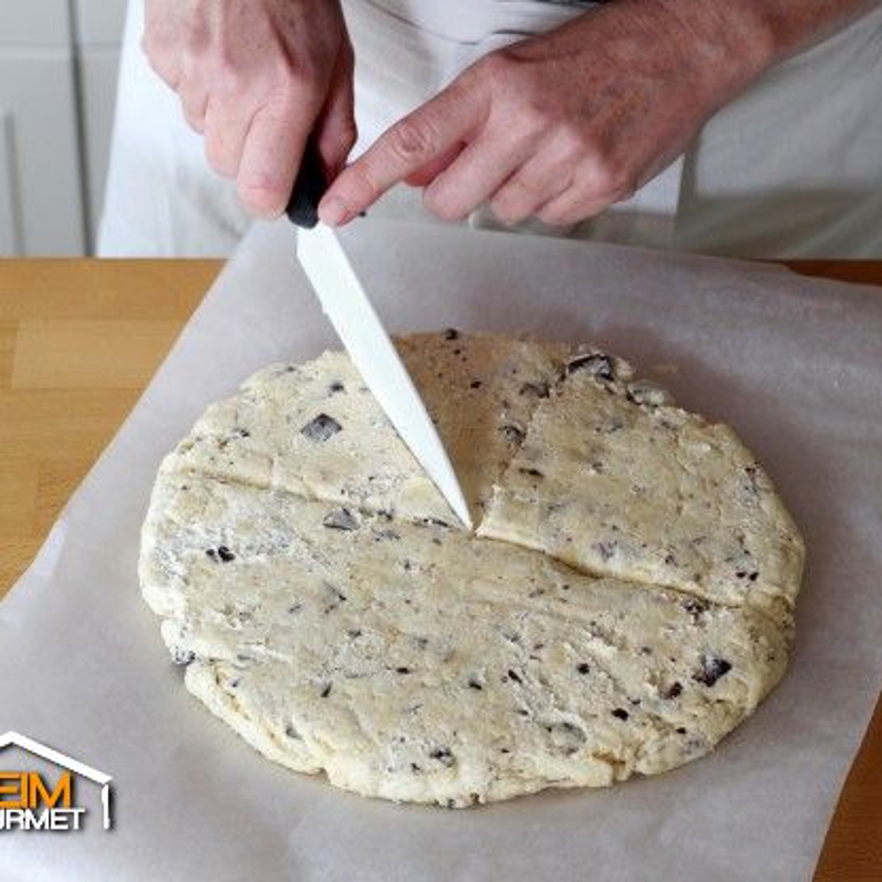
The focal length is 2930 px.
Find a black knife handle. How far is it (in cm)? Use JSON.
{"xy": [308, 189], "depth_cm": 122.1}
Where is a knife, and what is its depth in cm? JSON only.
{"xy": [367, 336], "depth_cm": 119.9}
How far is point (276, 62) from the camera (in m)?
1.228
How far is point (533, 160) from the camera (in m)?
1.246
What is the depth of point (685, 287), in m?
1.320
